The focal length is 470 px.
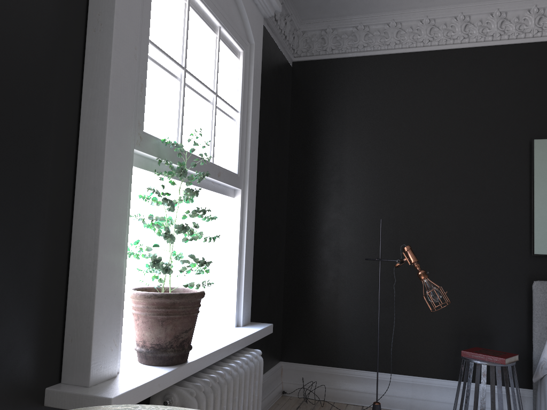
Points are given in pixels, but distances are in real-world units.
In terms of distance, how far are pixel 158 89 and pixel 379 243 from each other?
118 inches

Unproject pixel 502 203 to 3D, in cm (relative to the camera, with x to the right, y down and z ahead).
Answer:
(214, -11, 442)

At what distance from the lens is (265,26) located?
426 centimetres

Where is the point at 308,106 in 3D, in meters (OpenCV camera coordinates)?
(0.37, -1.15, 5.05)

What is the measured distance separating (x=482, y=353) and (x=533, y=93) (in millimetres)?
2456

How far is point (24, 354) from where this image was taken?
1.70m

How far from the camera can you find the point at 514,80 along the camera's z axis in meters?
4.48

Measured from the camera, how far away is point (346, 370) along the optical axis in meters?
4.70

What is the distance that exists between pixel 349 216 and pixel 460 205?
1.07m

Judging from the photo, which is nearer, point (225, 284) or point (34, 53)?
point (34, 53)

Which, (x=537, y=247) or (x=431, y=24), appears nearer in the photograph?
(x=537, y=247)

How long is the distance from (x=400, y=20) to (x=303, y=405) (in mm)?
3914

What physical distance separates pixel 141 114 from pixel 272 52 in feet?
8.47

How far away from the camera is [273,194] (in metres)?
4.57

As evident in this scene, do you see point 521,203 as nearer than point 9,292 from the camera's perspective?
No

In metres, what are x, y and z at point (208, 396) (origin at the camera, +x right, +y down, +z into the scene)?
(-0.32, 0.89, 2.32)

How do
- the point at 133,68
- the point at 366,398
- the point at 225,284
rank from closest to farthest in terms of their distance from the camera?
1. the point at 133,68
2. the point at 225,284
3. the point at 366,398

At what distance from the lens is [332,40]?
4.98 metres

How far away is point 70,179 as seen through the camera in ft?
6.26

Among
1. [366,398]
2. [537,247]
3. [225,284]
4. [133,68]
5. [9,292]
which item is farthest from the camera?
[366,398]

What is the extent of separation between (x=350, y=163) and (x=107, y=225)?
3344 millimetres

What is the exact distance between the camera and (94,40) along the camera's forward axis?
6.43 feet

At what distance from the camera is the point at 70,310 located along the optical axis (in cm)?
188
